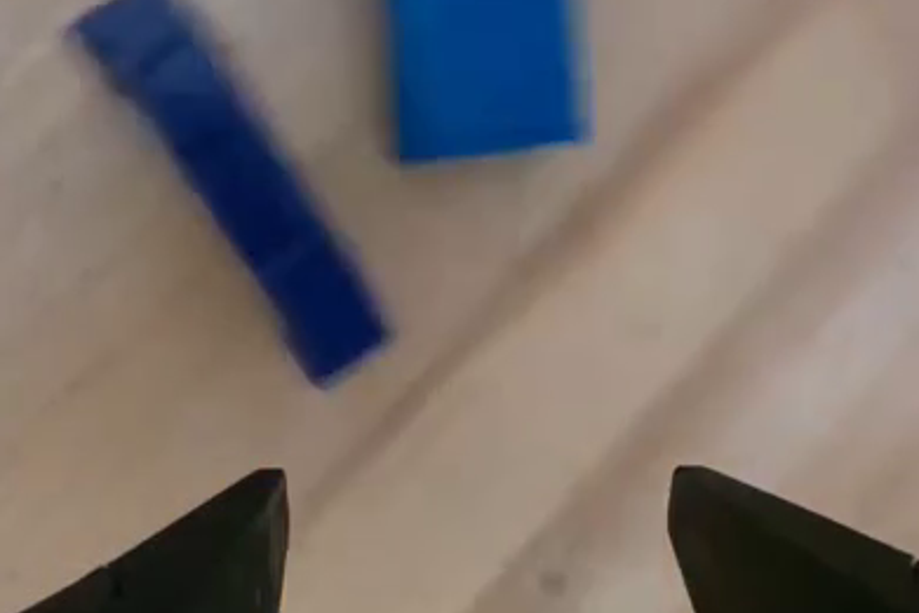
Input: From the wrist camera, does the long dark blue block at pixel (229, 177) show up left or right of the gripper?
Output: left
Input: Give me the in-plane correction for aiming the gripper at the lighter blue block at pixel (483, 36). Use meters.
Output: 0.003 meters right / 0.063 meters up
Input: How far ahead, along the approach direction, is the lighter blue block at pixel (483, 36) from the gripper fingers, in meters?
Output: 0.051 meters
